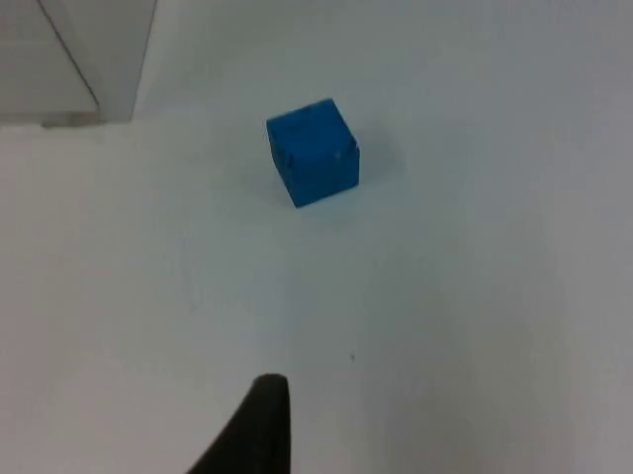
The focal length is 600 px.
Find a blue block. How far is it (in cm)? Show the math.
Location: (312, 151)
Edge pixels: (298, 108), (332, 195)
Size in the image = √((332 − 298)² + (195 − 108)²) = 93 px
Real size ≈ 6.5 cm
Depth = focal length × real size ÷ size in the image = 600 × 6.5 ÷ 93 = 41.9 cm
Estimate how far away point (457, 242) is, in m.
0.419
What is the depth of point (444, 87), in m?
0.484
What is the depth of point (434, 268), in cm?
41.0
